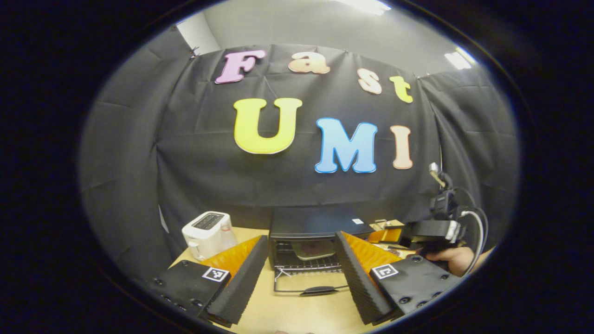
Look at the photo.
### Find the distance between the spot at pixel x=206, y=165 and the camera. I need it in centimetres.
67.7

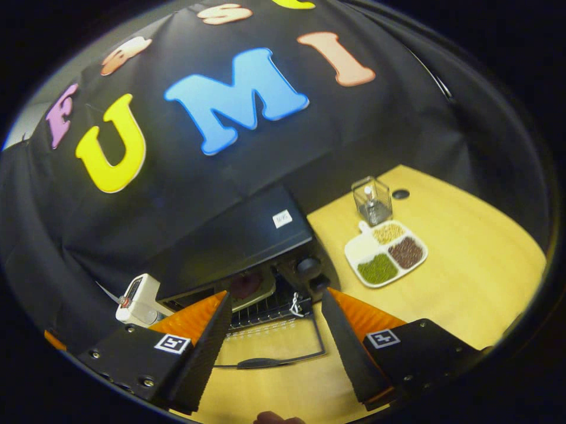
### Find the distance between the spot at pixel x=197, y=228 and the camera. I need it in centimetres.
58.0

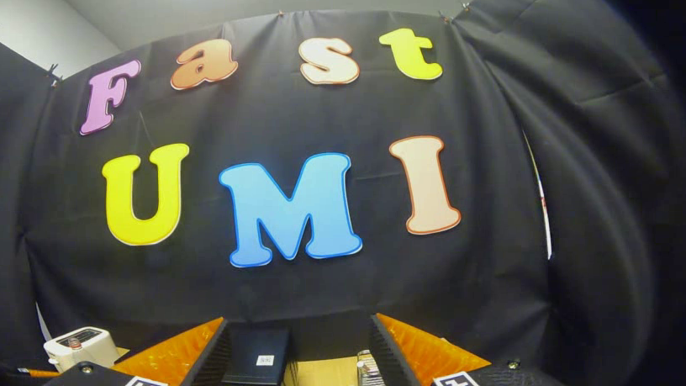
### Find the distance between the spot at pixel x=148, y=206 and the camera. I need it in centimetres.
63.5

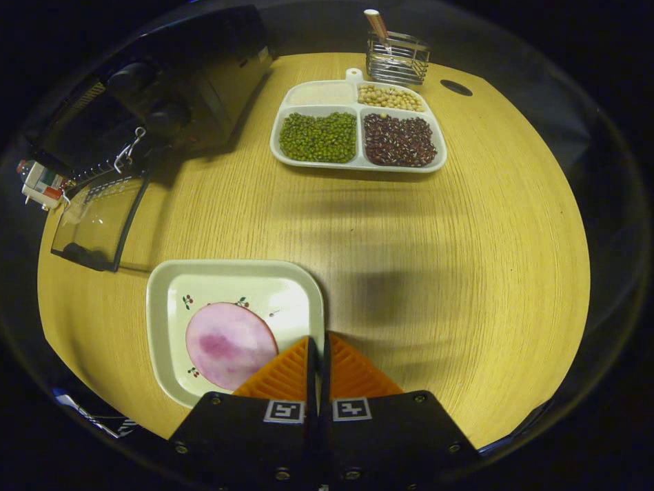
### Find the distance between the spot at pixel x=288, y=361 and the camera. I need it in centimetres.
10.6

